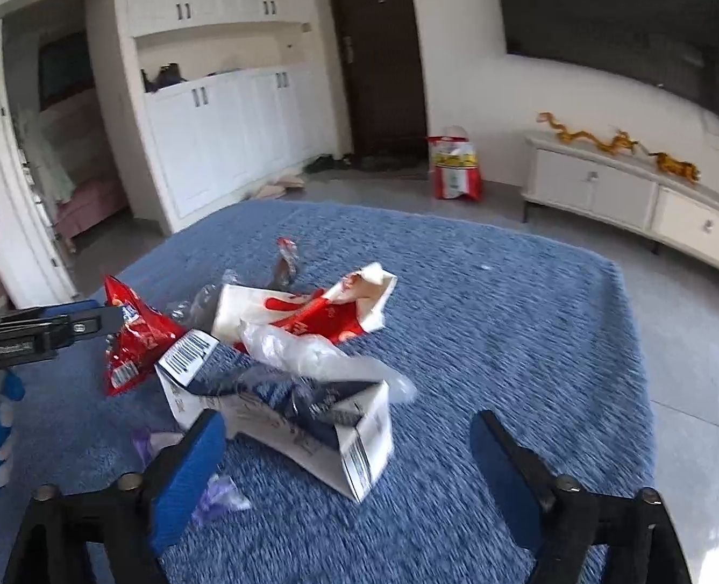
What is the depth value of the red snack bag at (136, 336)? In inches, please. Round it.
about 8 inches
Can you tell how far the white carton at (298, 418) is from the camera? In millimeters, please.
about 124 millimeters
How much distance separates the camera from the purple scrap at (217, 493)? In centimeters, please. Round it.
about 13 centimeters
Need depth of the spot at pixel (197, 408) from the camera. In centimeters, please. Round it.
about 15 centimeters
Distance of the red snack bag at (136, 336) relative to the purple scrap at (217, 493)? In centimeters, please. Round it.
about 14 centimeters
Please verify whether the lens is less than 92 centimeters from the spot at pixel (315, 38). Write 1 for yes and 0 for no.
0
